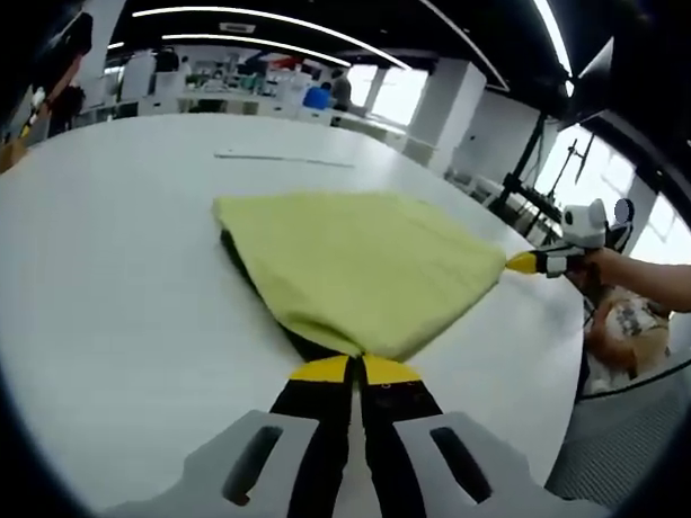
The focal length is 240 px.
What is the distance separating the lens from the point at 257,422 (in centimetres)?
5.9

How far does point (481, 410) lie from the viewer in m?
0.129

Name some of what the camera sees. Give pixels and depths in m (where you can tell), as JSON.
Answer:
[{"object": "yellow-green garment", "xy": [361, 261], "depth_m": 0.214}, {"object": "white table", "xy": [107, 284]}]

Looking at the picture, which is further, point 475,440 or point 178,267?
point 178,267

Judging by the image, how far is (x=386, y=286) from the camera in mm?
194

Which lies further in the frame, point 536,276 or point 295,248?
point 536,276

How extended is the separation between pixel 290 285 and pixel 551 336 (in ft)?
1.090

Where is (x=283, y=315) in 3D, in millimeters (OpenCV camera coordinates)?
(-37, 34, 136)

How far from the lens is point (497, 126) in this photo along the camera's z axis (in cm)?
331.9

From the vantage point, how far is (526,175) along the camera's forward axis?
119.55 inches

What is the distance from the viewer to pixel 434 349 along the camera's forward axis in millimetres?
168

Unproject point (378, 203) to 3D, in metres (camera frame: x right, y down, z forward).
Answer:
(0.047, -0.080, 0.337)

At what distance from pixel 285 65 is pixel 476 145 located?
490.6 cm

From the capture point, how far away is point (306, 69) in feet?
12.387

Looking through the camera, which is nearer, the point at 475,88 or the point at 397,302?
the point at 397,302

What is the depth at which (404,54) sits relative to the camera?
11.759 ft

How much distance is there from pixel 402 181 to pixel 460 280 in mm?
356

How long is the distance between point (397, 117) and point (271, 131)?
4948 millimetres
